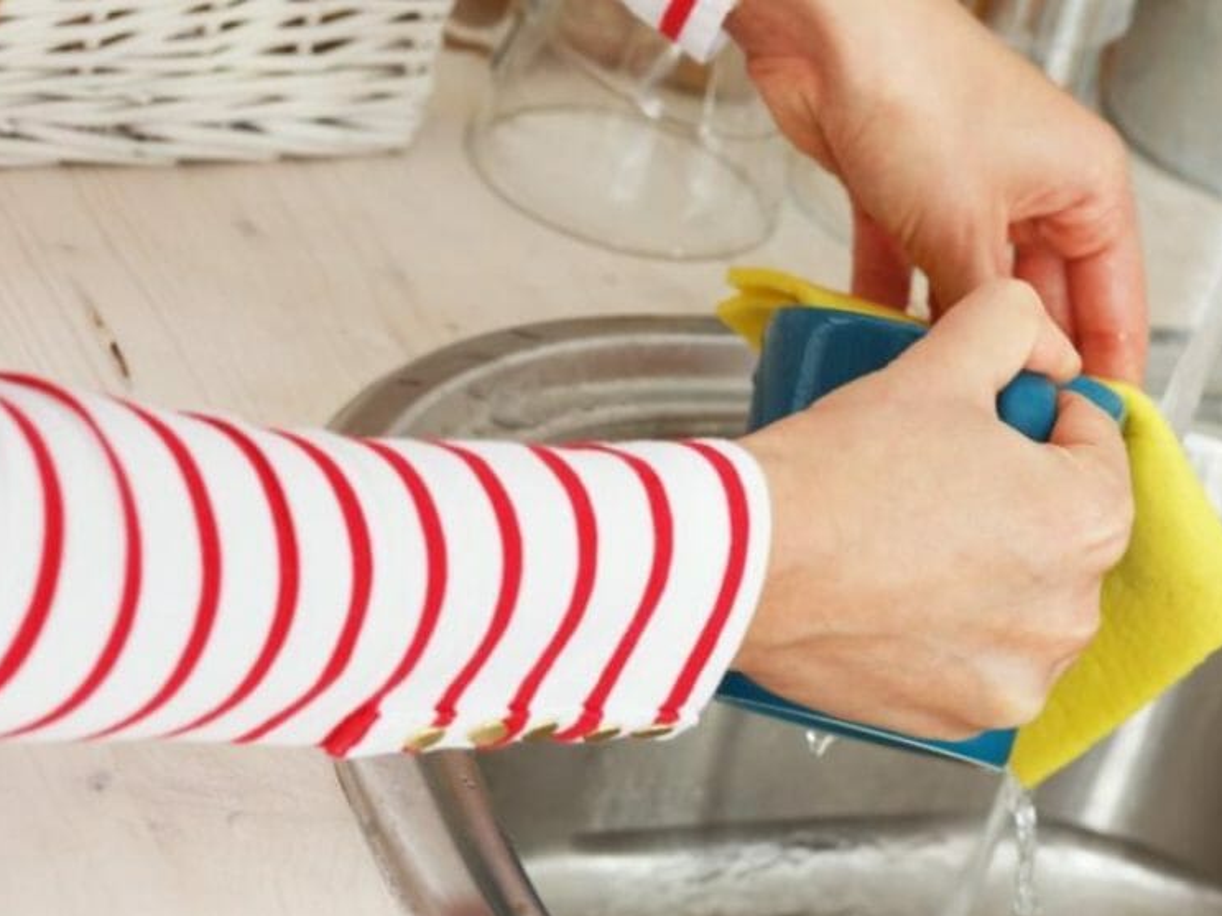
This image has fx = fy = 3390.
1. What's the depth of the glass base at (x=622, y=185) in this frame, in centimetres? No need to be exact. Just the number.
103
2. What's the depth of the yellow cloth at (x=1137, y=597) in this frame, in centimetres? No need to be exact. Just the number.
80
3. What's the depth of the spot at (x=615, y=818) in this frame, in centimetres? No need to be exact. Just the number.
98
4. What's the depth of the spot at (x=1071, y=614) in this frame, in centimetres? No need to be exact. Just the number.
76
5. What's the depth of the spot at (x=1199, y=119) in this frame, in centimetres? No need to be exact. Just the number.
113
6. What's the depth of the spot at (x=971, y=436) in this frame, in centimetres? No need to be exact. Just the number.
74
